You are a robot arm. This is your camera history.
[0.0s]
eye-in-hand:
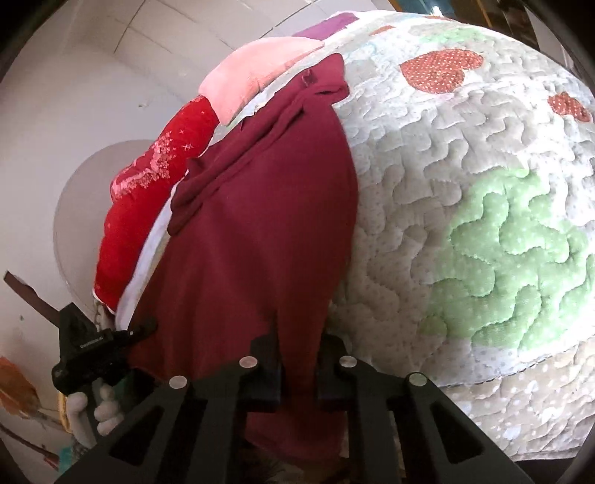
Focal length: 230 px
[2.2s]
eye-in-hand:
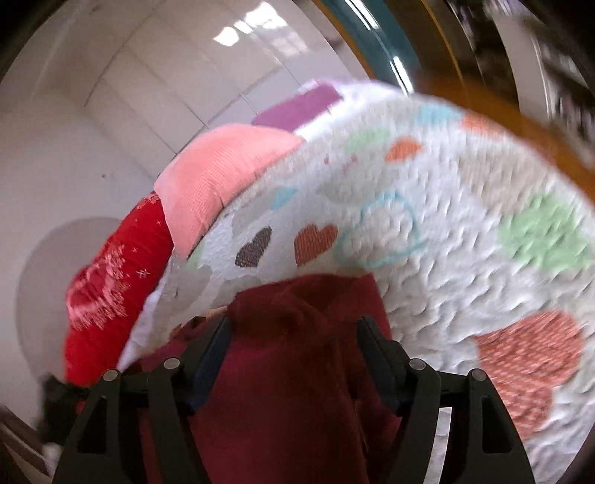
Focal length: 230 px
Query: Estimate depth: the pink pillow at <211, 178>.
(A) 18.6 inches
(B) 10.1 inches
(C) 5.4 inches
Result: (A) 18.6 inches
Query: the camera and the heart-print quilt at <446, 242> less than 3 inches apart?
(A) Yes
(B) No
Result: (B) No
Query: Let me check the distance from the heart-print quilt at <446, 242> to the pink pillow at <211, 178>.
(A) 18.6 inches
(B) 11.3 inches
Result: (A) 18.6 inches
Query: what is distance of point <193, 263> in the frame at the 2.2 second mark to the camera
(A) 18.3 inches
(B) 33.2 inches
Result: (A) 18.3 inches
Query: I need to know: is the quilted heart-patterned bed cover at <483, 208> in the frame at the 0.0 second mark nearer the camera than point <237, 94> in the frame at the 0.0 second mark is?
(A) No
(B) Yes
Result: (B) Yes
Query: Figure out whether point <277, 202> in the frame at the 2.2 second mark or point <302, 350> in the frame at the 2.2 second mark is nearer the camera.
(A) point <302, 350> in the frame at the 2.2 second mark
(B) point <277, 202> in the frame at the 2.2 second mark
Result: (A) point <302, 350> in the frame at the 2.2 second mark
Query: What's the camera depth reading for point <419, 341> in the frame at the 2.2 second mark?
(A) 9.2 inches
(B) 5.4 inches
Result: (B) 5.4 inches
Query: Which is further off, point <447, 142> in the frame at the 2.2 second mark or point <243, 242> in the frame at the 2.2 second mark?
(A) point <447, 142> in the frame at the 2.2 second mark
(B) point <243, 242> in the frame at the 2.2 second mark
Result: (B) point <243, 242> in the frame at the 2.2 second mark
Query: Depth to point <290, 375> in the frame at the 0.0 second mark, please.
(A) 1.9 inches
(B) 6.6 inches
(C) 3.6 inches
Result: (C) 3.6 inches
